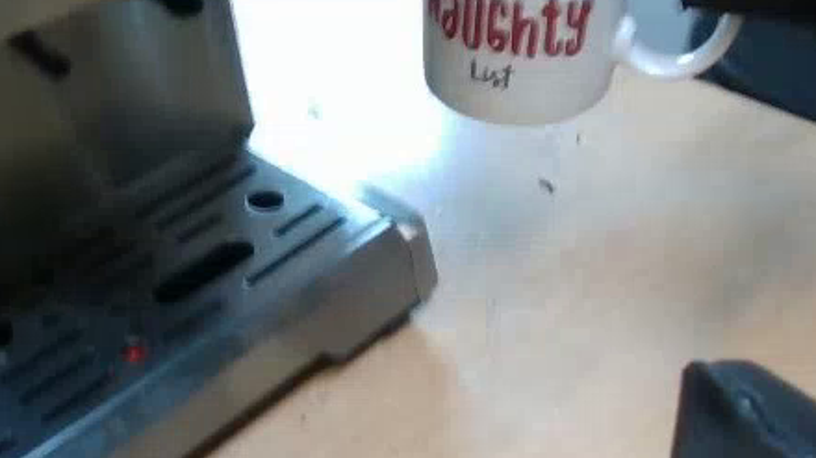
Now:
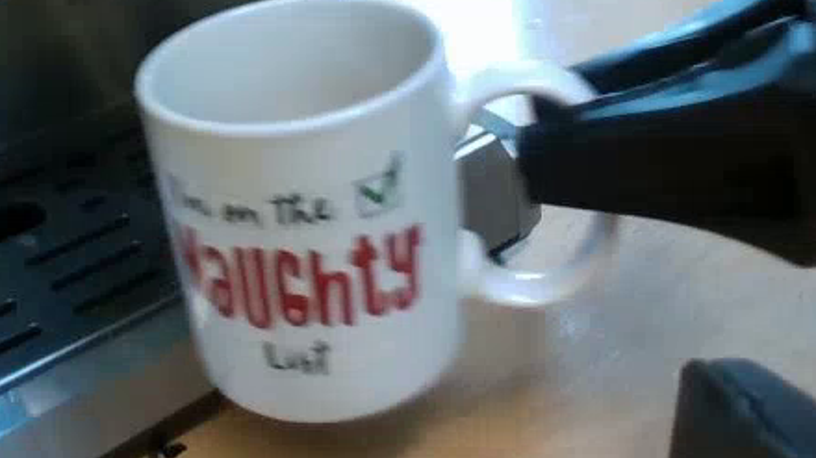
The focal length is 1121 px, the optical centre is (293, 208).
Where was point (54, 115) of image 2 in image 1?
[12, 239]
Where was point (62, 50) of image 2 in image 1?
[13, 187]
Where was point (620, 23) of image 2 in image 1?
hidden
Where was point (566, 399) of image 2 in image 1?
[461, 440]
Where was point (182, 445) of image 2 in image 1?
out of view
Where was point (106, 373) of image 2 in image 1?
out of view
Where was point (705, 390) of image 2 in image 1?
on the gripper
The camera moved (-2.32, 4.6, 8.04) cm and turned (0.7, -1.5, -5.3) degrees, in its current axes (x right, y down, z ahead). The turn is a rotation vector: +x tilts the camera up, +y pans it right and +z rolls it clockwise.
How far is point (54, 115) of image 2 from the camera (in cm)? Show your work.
Same point in image 1: (12, 239)
Lens distortion: small
With the camera's turn undone = (12, 239) rotated by (-0.7, 1.5, 5.3) degrees = (41, 228)
Shift in y = 228 - 115 = 113 px
Pixels from centre = 228 - 208 = 20 px
Depth = (focal length · move down - pixels from centre · move ahead) / shift = (1121 · 4.6 - 20 · 8.04) / 113 = (5156.6 - 160.8) / 113 = 4995.8 / 113 = 44.2 cm
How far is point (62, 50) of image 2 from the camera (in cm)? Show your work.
Same point in image 1: (13, 187)
Lens distortion: small
With the camera's turn undone = (13, 187) rotated by (-0.7, 1.5, 5.3) degrees = (46, 177)
Shift in y = 177 - 50 = 127 px
Pixels from centre = 177 - 208 = -31 px
Depth = (focal length · move down - pixels from centre · move ahead) / shift = (1121 · 4.6 - (-31) · 8.04) / 127 = (5156.6 - (-249.24)) / 127 = 5405.84 / 127 = 42.6 cm
